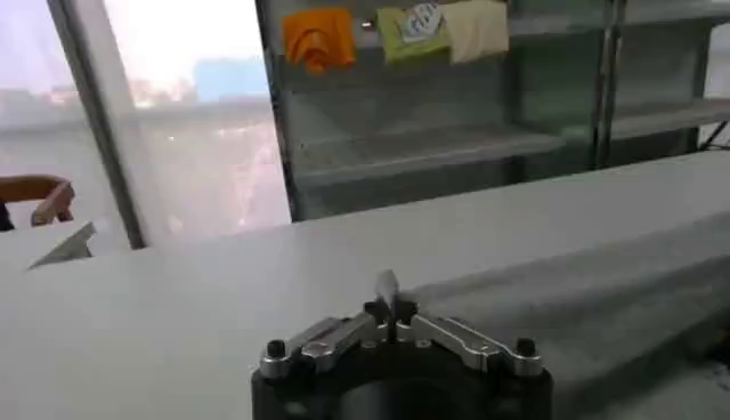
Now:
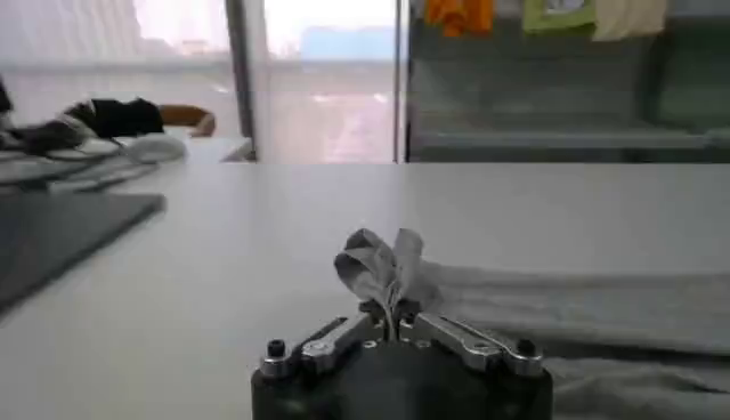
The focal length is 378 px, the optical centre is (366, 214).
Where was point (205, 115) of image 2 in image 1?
[58, 185]
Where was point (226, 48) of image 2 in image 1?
[76, 103]
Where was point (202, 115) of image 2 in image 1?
[53, 186]
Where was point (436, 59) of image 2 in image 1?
[312, 93]
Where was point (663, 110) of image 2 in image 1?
[526, 112]
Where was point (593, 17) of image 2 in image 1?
[448, 41]
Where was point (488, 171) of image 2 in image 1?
[358, 224]
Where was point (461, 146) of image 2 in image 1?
[348, 180]
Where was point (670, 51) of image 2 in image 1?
[520, 63]
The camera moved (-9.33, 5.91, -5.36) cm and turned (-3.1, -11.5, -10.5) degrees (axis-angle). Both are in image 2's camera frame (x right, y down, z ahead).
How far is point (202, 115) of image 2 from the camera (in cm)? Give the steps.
Match in image 1: (53, 186)
Lens distortion: small
Corrected for the turn = (53, 186) rotated by (3.1, 11.5, 10.5) degrees = (172, 127)
Disparity in x = 172 − 202 = -30 px
Pixels from centre = 172 − 366 = -194 px
Depth = (focal length × move right − pixels from centre × move ahead) ÷ disparity = (378 × (-9.33) − (-194) × (-5.36)) ÷ (-30) = (-3526.74 − 1039.84) ÷ (-30) = -4566.58 ÷ (-30) = 152.2 cm
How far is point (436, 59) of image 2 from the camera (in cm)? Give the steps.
Match in image 1: (312, 93)
Lens distortion: small
Corrected for the turn = (312, 93) rotated by (3.1, 11.5, 10.5) degrees = (413, 69)
Disparity in x = 413 − 436 = -23 px
Pixels from centre = 413 − 366 = 47 px
Depth = (focal length × move right − pixels from centre × move ahead) ÷ disparity = (378 × (-9.33) − 47 × (-5.36)) ÷ (-23) = (-3526.74 − (-251.92)) ÷ (-23) = -3274.82 ÷ (-23) = 142.4 cm
